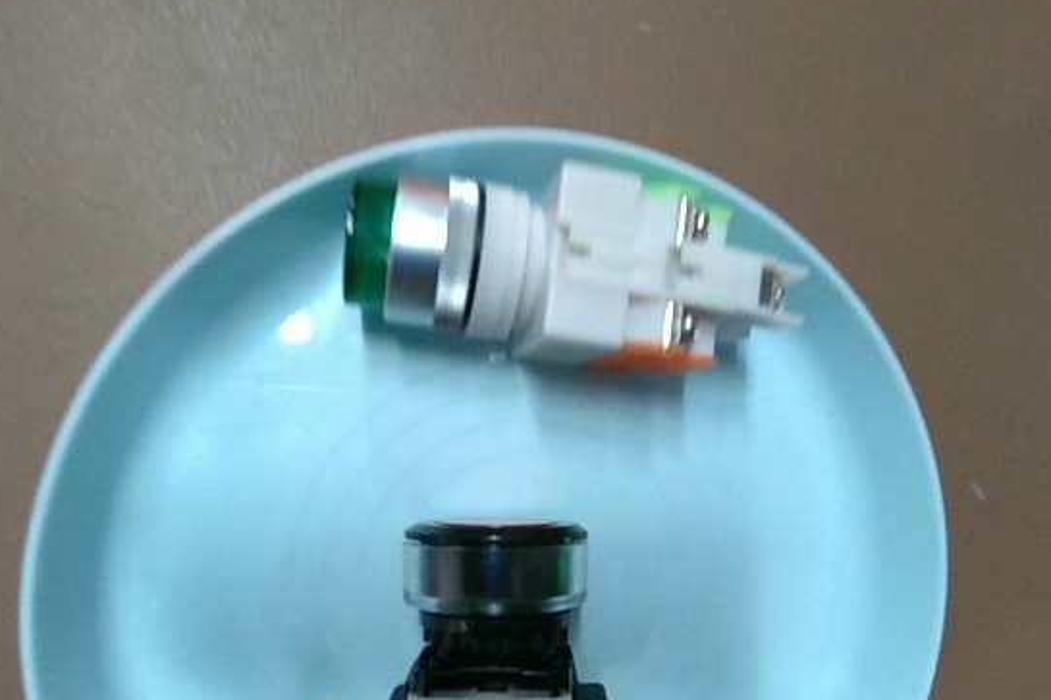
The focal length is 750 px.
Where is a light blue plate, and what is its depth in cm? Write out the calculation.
Pixel: (222, 635)
Endpoints: (40, 491), (936, 473)
Size in pixels = √((936 - 40)² + (491 - 473)²) = 896 px
Real size ≈ 17.9 cm
Distance = focal length × real size / size in pixels = 750 × 17.9 / 896 = 15.0 cm
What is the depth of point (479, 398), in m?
0.160
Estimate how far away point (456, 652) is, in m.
0.140
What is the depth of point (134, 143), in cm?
14.5
